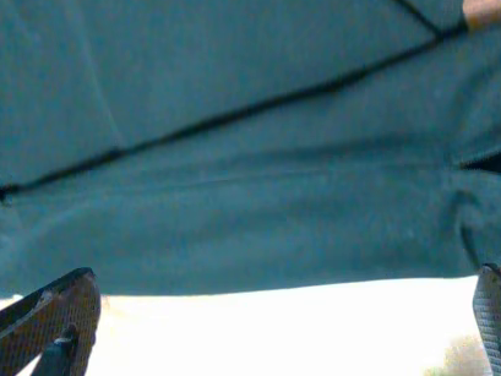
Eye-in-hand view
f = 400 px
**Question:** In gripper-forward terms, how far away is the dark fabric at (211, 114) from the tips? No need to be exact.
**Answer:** 18 cm

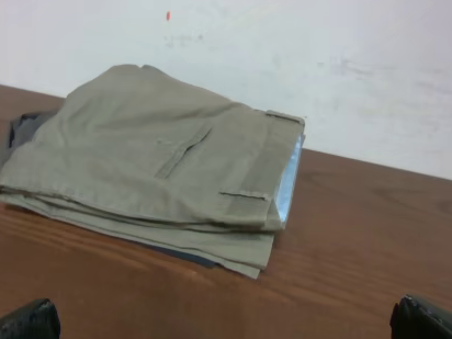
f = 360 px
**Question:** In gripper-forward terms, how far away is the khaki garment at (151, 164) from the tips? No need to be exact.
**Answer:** 27 cm

